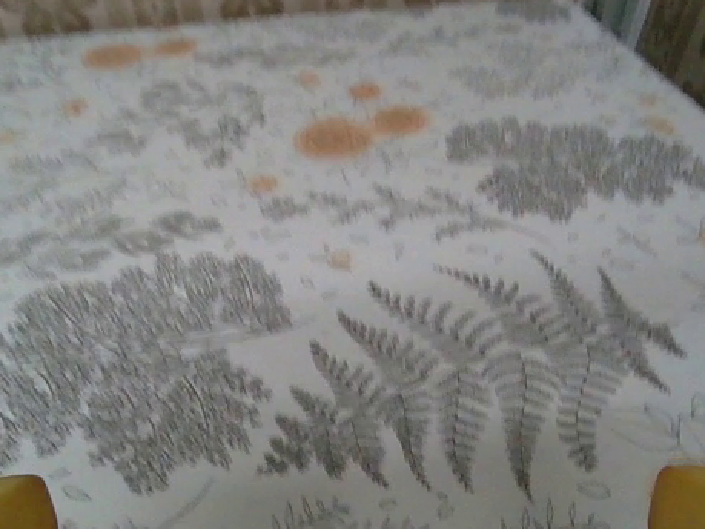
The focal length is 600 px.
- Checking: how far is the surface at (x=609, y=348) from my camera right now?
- 222 millimetres.
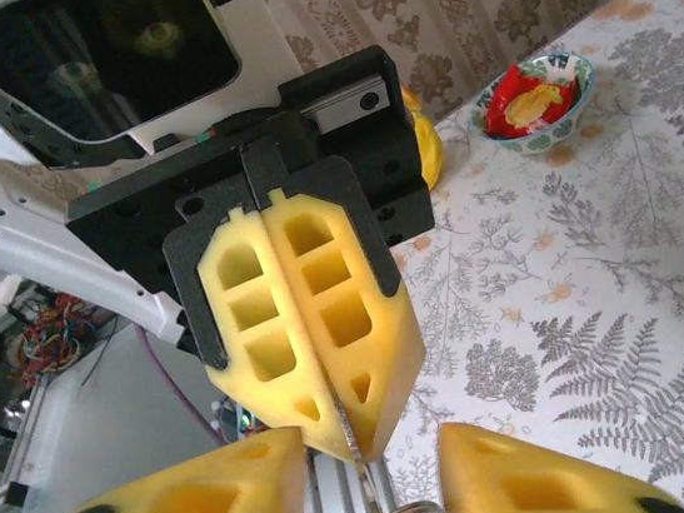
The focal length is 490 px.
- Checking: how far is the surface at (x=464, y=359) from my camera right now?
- 411 millimetres.
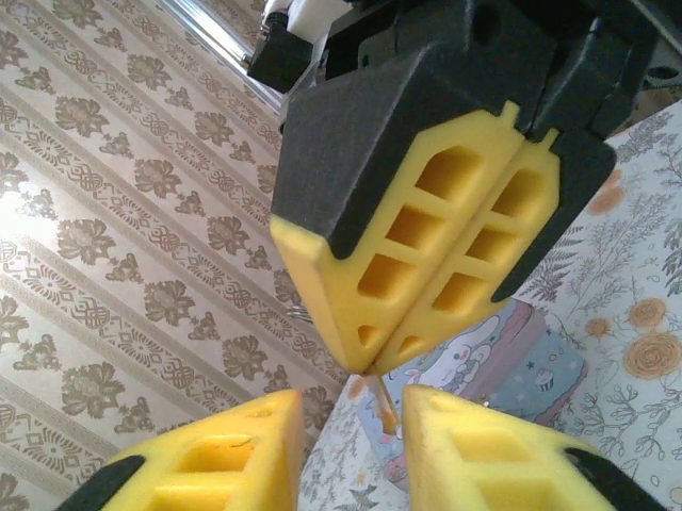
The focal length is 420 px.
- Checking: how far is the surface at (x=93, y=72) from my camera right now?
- 630 millimetres.
